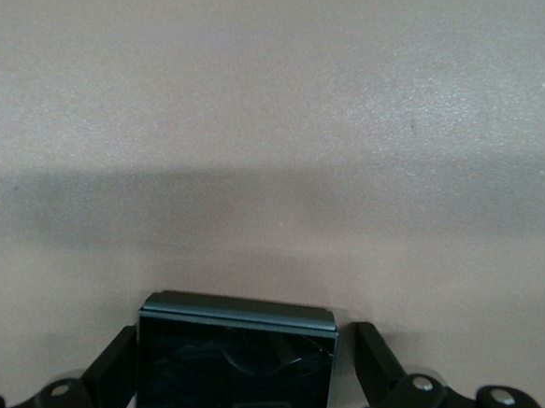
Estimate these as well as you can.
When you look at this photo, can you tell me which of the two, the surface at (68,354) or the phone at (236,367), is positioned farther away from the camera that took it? The surface at (68,354).
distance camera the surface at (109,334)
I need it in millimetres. 146 mm.
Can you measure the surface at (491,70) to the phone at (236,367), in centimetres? 14 cm.
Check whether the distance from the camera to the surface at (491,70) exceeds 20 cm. No.
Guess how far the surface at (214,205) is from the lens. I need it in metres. 0.14 m.
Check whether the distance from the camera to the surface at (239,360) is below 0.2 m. Yes.
